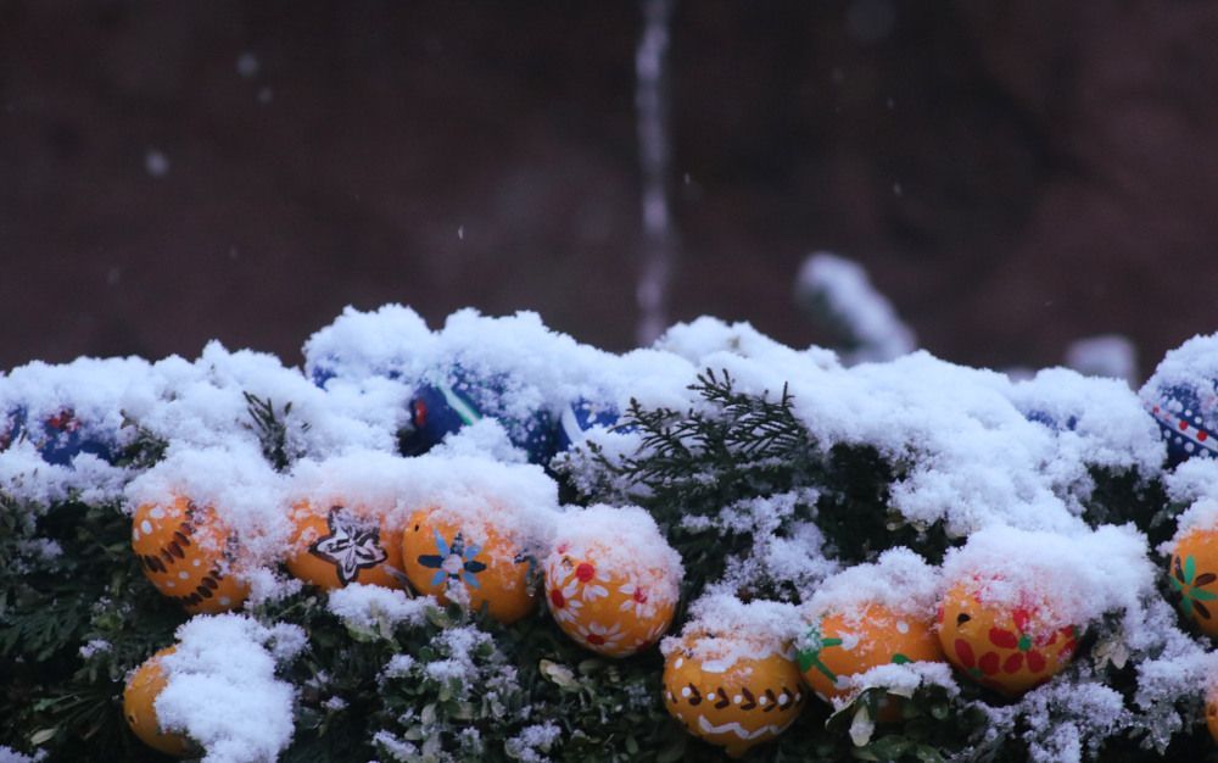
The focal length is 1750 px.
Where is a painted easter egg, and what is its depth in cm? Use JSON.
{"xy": [471, 407], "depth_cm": 62.6}
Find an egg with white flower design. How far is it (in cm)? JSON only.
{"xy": [612, 579], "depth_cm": 55.4}
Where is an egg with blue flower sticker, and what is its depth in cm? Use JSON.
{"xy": [469, 562], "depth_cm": 57.1}
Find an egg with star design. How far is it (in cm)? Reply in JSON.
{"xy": [344, 546], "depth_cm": 58.5}
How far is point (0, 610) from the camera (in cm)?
59.2
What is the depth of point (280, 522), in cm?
58.7
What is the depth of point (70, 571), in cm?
61.2
